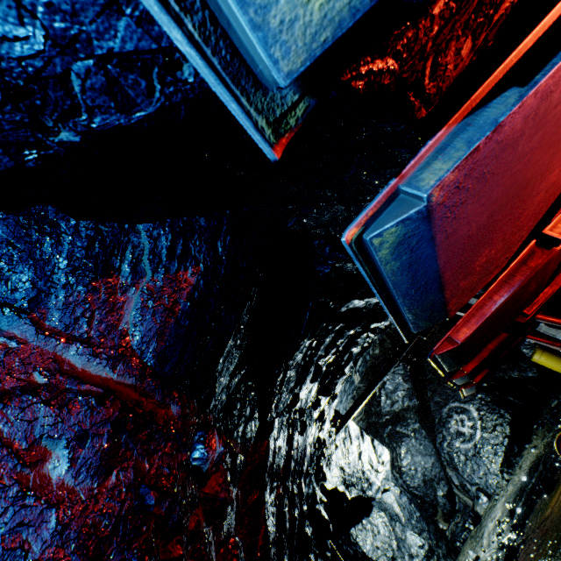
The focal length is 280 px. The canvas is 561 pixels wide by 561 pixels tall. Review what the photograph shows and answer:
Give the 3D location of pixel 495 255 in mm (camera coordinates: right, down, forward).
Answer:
(1666, -193, 2172)

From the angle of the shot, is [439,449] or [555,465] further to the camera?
[439,449]

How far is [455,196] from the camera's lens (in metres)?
1.38

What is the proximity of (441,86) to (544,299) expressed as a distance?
5987 mm

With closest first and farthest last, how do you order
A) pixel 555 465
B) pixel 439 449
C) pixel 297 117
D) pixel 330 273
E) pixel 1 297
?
pixel 297 117 < pixel 1 297 < pixel 330 273 < pixel 555 465 < pixel 439 449

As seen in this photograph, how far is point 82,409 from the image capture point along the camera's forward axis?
1279 millimetres

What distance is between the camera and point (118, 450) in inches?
52.6

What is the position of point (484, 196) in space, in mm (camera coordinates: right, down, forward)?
(1118, -459, 1539)

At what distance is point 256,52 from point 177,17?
0.48 ft

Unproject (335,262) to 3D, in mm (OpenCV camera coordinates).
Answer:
(632, -207, 3238)

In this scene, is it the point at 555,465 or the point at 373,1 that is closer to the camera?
the point at 373,1

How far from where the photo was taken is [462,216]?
154 centimetres

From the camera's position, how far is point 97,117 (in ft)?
2.22

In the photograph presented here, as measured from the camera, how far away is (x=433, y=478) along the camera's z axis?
1213cm

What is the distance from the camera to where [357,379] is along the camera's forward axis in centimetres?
1191

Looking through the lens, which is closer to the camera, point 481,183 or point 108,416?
point 108,416

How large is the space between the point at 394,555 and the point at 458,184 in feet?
42.5

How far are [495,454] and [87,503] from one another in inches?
580

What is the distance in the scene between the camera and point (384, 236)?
1.39 m

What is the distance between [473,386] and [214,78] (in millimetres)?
8742

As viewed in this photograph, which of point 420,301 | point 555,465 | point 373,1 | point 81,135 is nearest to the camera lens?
point 373,1

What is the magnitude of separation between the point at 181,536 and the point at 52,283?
4.78 feet

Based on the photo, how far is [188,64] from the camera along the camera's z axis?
636 mm
